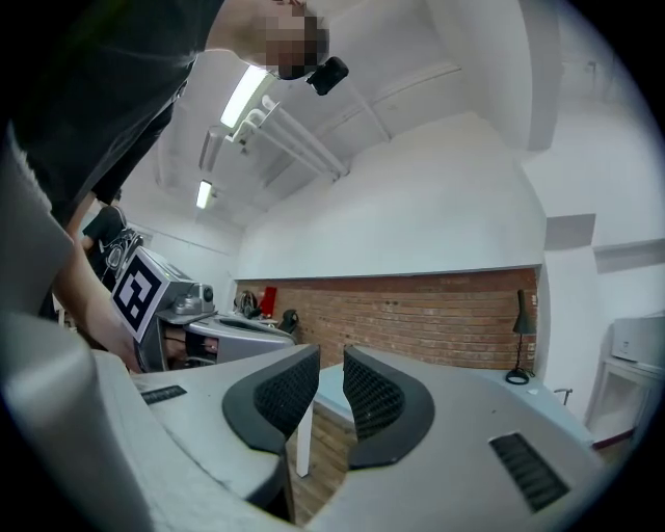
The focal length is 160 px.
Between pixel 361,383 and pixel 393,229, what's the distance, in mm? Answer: 1315 mm
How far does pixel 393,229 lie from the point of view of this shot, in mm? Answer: 1244 mm
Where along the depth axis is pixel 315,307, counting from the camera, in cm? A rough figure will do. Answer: 184 cm
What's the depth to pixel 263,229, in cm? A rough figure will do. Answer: 324 cm
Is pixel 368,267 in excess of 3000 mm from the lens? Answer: No
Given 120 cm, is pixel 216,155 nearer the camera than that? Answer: No
